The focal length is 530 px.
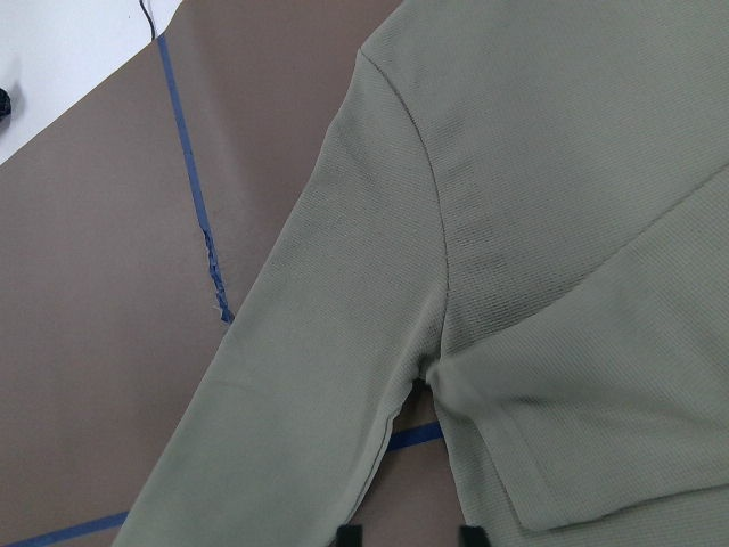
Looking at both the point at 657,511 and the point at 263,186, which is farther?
the point at 263,186

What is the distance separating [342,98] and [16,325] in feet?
1.37

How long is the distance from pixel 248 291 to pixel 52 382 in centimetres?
24.9

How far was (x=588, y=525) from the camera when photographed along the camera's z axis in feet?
0.92

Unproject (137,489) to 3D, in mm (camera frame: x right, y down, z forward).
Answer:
(-190, 181, 436)

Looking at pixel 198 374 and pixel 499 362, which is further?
pixel 198 374

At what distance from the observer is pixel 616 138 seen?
0.29 m

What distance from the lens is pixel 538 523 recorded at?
289mm

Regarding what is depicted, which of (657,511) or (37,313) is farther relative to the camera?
(37,313)

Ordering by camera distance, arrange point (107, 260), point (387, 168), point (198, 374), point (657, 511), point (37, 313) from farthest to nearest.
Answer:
1. point (37, 313)
2. point (107, 260)
3. point (198, 374)
4. point (387, 168)
5. point (657, 511)

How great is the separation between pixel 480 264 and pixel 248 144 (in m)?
0.21

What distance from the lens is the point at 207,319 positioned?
1.378ft

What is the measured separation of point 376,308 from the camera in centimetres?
35.2

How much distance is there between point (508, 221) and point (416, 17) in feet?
0.53

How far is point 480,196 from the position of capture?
1.060 ft

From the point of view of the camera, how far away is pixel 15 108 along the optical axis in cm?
76.9

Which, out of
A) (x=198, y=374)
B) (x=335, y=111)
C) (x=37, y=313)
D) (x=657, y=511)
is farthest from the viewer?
(x=37, y=313)

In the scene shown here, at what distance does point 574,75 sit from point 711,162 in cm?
8.8

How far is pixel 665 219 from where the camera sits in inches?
10.83

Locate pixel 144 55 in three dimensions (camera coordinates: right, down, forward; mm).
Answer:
(-207, -202, 491)

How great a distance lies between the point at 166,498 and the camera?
0.42 metres

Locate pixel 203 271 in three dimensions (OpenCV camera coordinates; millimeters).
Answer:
(-132, 0, 428)

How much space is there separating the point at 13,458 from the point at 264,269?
0.35 meters
